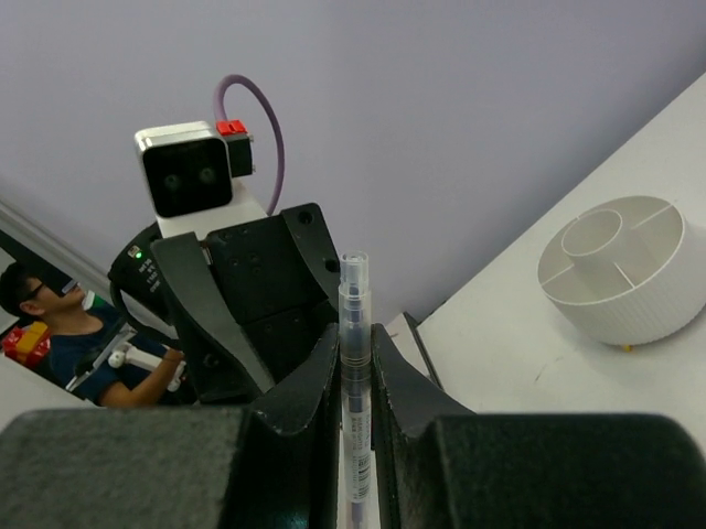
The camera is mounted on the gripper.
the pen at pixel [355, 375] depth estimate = 13.0cm.
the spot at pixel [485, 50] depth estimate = 66.0cm.
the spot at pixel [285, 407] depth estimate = 7.7cm.
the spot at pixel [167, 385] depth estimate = 143.2cm.
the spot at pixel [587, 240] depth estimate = 45.4cm.
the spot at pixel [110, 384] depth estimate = 141.5cm.
